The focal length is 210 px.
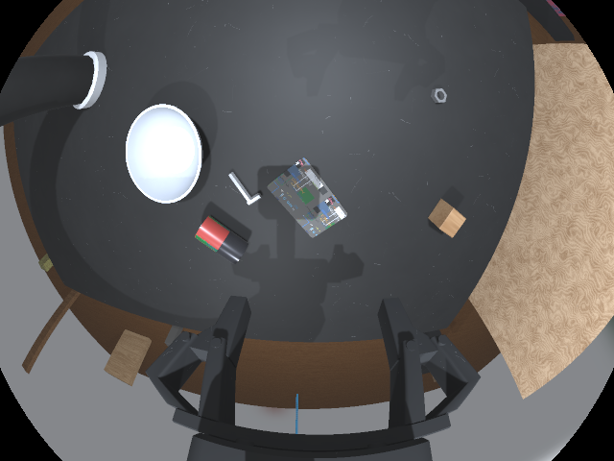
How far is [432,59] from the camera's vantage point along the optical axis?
0.148 m

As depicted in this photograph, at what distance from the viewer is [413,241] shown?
0.267 meters

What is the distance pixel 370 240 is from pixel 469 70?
26.7 centimetres

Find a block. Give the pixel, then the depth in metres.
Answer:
[446,218], 0.214 metres

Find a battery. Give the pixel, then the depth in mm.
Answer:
(222, 240), 229 mm

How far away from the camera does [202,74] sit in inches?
6.33

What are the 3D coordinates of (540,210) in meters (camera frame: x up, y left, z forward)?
(0.043, -0.512, 0.249)

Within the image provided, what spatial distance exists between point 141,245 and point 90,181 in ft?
0.499

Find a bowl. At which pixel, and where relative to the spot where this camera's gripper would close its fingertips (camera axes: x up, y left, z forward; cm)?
[164, 153], offset (13.0, 17.4, 10.2)

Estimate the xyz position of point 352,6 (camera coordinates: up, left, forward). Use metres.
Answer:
(0.234, -0.048, 0.124)

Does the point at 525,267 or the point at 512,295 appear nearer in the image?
the point at 525,267

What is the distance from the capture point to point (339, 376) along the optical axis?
2.058 metres

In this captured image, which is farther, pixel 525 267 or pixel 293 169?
pixel 525 267

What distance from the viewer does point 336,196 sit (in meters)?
0.235

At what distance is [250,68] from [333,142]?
0.119m

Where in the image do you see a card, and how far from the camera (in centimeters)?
(307, 198), 23.5 centimeters

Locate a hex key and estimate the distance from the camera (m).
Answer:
[244,190], 0.225 m

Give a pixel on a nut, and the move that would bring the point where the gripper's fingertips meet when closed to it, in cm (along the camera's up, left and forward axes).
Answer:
(440, 92), offset (19.2, -14.6, 6.8)

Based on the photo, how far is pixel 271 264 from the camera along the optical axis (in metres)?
0.284

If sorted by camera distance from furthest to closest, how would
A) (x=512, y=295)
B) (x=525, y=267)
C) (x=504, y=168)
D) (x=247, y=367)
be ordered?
(x=247, y=367), (x=512, y=295), (x=525, y=267), (x=504, y=168)

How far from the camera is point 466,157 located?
0.204 metres

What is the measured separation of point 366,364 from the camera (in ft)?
6.261

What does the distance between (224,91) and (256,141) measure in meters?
0.068
